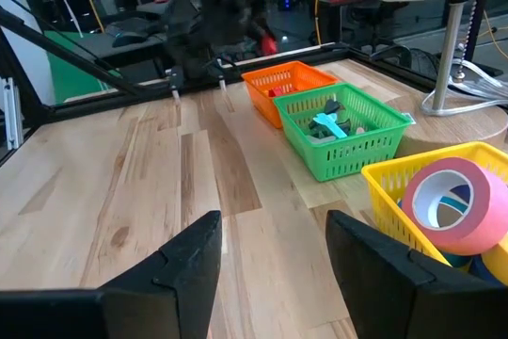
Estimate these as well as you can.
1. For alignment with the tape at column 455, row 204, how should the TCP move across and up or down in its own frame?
Right 14.9 cm, then down 5.2 cm
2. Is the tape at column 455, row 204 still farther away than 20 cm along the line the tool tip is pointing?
No
